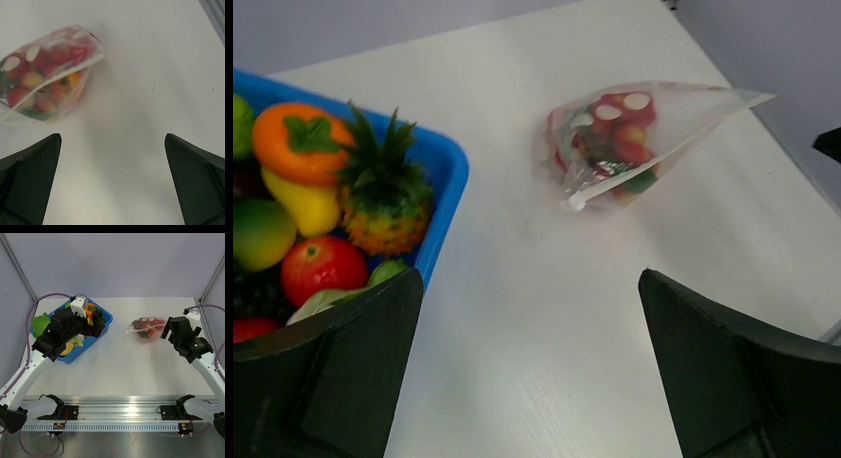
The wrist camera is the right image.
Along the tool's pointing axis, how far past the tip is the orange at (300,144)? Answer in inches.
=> 7.7
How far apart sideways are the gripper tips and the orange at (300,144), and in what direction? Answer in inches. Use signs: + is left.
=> +8.6
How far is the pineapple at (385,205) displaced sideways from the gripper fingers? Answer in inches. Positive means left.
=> +5.9
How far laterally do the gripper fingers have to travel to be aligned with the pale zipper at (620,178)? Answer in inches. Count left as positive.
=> -3.4
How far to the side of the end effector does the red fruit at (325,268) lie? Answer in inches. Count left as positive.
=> +8.2
